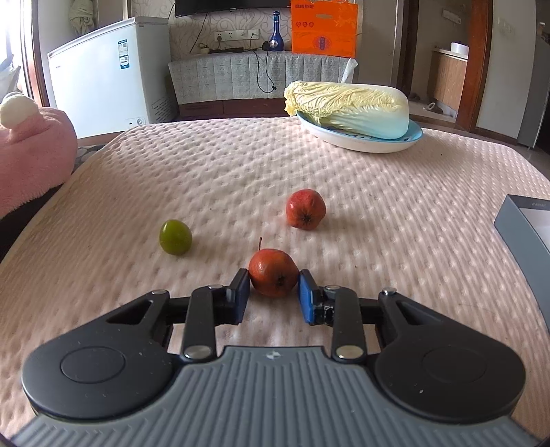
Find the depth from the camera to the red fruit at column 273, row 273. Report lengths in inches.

Somewhere near 5.6 in.

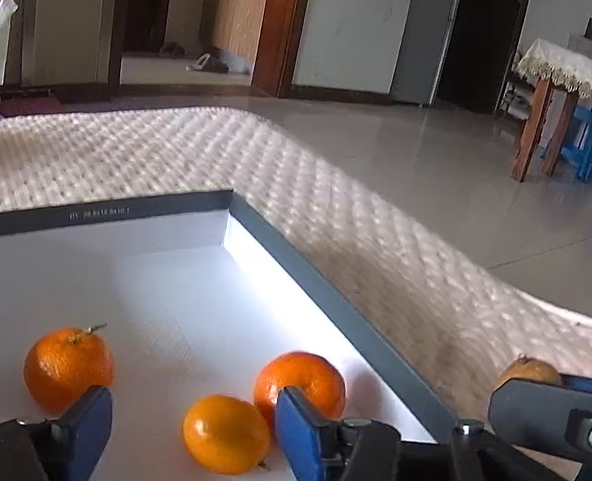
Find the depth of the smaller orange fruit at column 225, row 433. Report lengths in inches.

Somewhere near 7.2 in.

